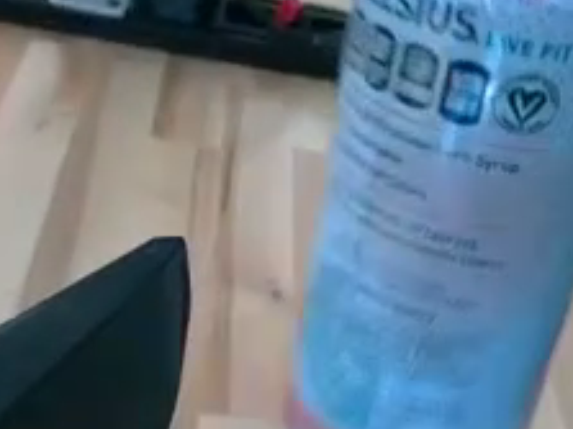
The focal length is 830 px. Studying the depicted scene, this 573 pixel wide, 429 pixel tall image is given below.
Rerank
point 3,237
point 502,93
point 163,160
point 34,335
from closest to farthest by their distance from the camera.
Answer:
point 34,335
point 502,93
point 3,237
point 163,160

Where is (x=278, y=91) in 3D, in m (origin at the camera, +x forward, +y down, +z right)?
(0.570, -0.085, -0.004)

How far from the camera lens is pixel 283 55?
580 mm

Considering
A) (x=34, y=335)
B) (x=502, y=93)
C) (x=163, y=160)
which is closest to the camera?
(x=34, y=335)

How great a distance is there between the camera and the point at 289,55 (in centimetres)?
58.1

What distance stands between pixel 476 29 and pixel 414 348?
0.201 ft

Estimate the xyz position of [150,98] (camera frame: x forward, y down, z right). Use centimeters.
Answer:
(53.2, -7.4, -8.5)

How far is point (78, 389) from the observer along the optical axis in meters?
0.08

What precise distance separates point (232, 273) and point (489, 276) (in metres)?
0.30

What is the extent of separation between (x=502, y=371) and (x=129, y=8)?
1.521 feet

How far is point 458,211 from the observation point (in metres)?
0.14

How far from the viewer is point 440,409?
0.533ft

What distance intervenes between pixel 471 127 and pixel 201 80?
0.44 metres

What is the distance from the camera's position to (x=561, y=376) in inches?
17.10

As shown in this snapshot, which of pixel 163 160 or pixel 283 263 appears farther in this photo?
pixel 163 160

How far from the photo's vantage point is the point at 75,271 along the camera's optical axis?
0.42 m

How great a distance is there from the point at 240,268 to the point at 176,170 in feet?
0.26

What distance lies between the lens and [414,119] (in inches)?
5.53

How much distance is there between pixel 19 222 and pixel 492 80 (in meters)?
0.35

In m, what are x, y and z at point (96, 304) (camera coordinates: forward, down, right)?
(0.085, 0.009, -0.019)

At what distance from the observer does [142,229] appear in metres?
0.45

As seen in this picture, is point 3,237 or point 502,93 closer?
point 502,93

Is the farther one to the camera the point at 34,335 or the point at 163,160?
the point at 163,160
